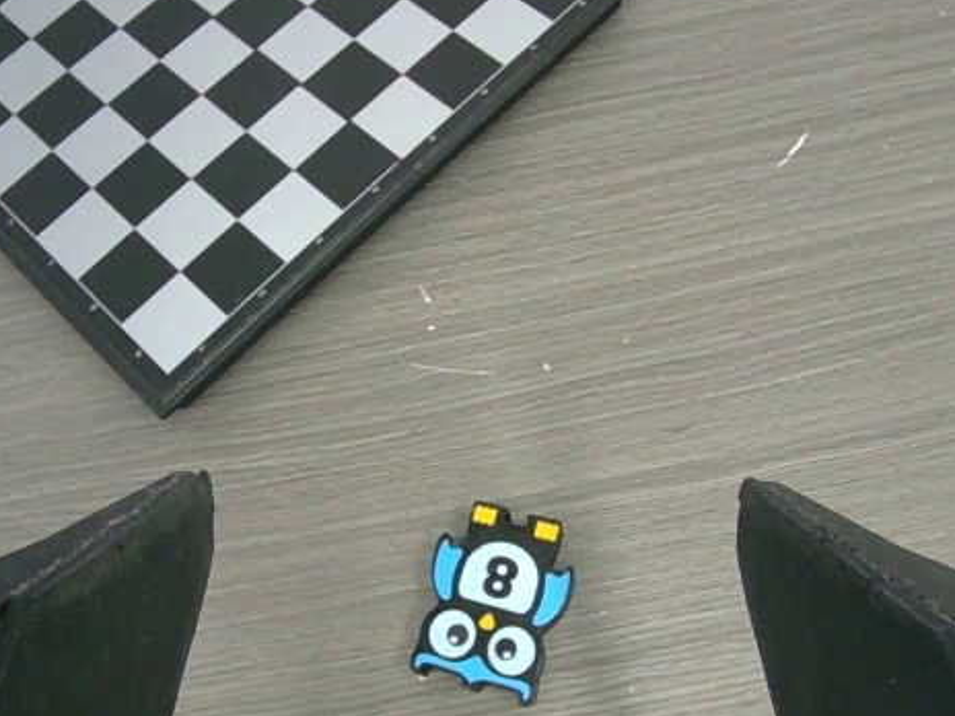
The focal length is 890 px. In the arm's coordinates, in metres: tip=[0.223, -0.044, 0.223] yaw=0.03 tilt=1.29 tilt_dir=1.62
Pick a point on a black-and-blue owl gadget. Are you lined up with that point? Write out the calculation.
Black-and-blue owl gadget: pixel (494, 605)
Going straight down, the gripper lands at: (533, 649)
Offset right in the image ≈ -0.014 m
Offset up in the image ≈ 0.016 m
Image right, in the arm's axes = (cos(yaw), sin(yaw)) = (cos(0.03), sin(0.03)) = (1.000, 0.030)
Image up, in the arm's axes = (-sin(yaw), cos(yaw)) = (-0.030, 1.000)
Move = offset right × image right + offset up × image up = -0.014 × (1.000, 0.030) + 0.016 × (-0.030, 1.000) = (-0.014, 0.016) m
New position = tip + move = (0.223, -0.044) + (-0.014, 0.016) = (0.209, -0.028) m
Length of the move = √((-0.014)² + 0.016²) = 0.021 m
Lined up (within 0.02 m)? 0.021 ≥ 0.02, so no
